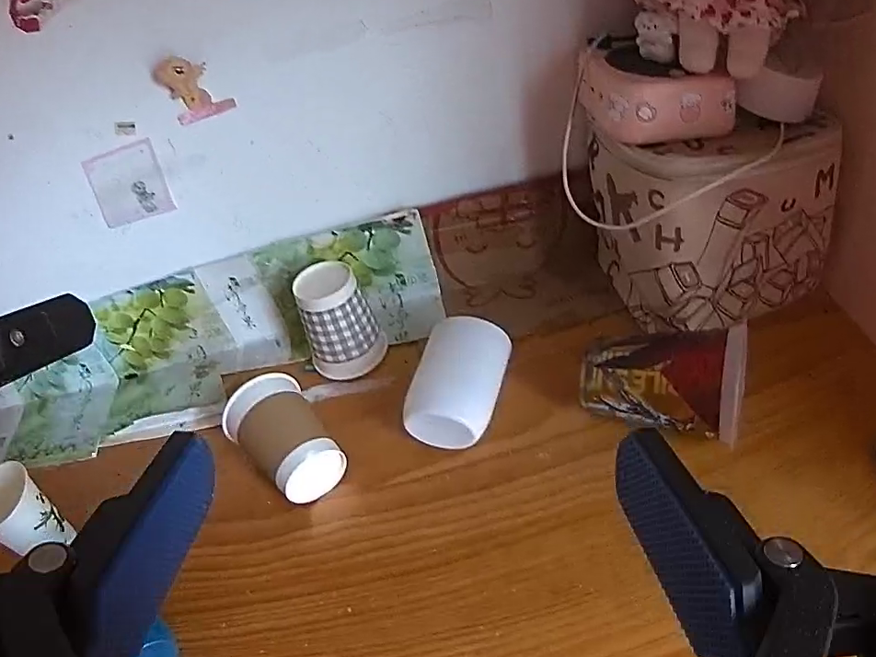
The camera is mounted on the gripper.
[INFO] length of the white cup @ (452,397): 10.1 centimetres
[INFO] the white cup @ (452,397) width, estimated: 6.2 centimetres
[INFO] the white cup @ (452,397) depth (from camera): 38.5 centimetres
